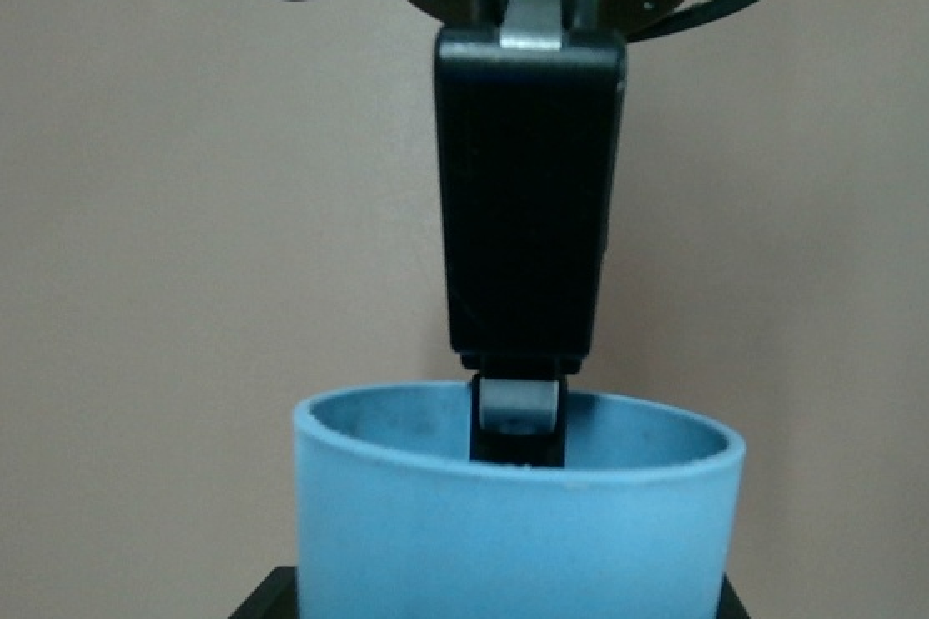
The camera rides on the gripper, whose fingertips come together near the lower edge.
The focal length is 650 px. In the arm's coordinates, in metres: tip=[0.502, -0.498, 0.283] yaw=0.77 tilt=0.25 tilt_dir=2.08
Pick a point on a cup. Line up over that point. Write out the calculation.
Cup: at (494, 609)
Where the gripper would land: (498, 607)
Offset right in the picture: about 0.000 m
Offset up in the picture: about 0.013 m
Picture right, in the arm's axes = (cos(yaw), sin(yaw)) = (cos(0.77), sin(0.77)) = (0.718, 0.696)
Picture up, in the arm's axes = (-sin(yaw), cos(yaw)) = (-0.696, 0.718)
Move = offset right * picture right + offset up * picture up = 0.000 * (0.718, 0.696) + 0.013 * (-0.696, 0.718) = (-0.009, 0.009) m
Target = tip + move = (0.502, -0.498) + (-0.009, 0.009) = (0.493, -0.489) m
Distance to move = sqrt((-0.009)^2 + 0.009^2) = 0.013 m
Lined up before moving (within 0.02 m)? 0.013 < 0.02, so yes
